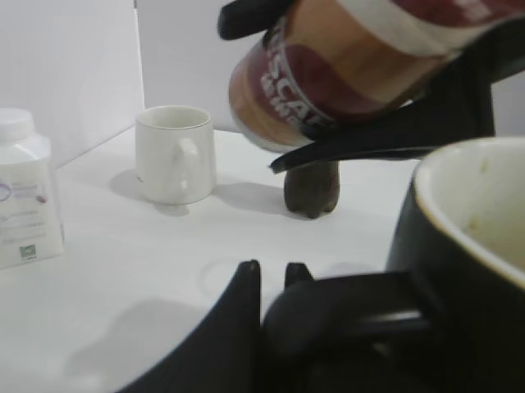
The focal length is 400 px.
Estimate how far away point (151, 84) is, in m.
0.668
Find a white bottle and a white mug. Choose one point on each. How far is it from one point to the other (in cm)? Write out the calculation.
White bottle: pixel (20, 201), depth ≈ 31.2 cm
White mug: pixel (174, 152), depth ≈ 40.8 cm
Difference across the image ≈ 10.6 cm
Depth difference = 40.8 - 31.2 = 9.6 cm
Total distance = √(difference across the image² + depth difference²) = √(10.6² + 9.6²) = 14.3 cm
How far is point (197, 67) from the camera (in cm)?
63.9
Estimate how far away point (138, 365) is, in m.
0.258
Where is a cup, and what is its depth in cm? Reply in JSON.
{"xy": [467, 279], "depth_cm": 6.7}
